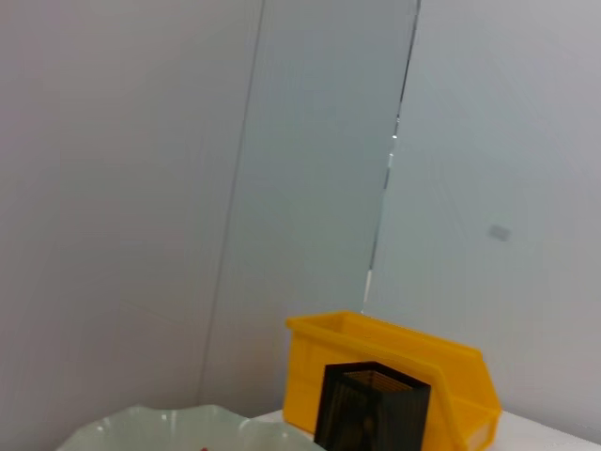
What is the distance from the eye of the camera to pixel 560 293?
85.0 cm

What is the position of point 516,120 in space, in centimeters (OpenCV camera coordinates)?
(34.3, -16.5, 88.6)

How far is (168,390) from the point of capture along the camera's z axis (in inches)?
24.21

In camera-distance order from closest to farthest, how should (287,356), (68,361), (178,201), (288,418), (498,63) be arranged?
(68,361)
(178,201)
(288,418)
(287,356)
(498,63)

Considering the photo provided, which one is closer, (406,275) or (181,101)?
(181,101)

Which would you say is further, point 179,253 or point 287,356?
point 287,356

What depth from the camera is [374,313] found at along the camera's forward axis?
3.229 feet

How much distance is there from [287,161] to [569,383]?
0.526 metres

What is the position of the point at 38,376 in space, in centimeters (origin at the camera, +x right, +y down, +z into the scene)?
(-21.5, 12.5, 48.5)

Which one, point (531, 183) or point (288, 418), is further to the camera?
point (531, 183)

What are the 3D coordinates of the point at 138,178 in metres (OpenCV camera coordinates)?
(-0.145, -0.046, 0.536)

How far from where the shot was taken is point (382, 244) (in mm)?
980

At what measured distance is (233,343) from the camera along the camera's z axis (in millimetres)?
696

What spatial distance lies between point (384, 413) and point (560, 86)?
61.7 cm

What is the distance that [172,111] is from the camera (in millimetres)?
556

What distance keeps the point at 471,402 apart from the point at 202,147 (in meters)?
0.416

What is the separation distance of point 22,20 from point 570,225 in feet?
2.470

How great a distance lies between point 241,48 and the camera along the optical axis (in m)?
0.623

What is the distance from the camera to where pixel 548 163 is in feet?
2.833

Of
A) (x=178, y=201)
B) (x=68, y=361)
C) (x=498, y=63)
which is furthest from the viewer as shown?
(x=498, y=63)

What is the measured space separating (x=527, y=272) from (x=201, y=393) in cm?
52.0

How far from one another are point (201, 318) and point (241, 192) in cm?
15.0

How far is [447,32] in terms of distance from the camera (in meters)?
0.941
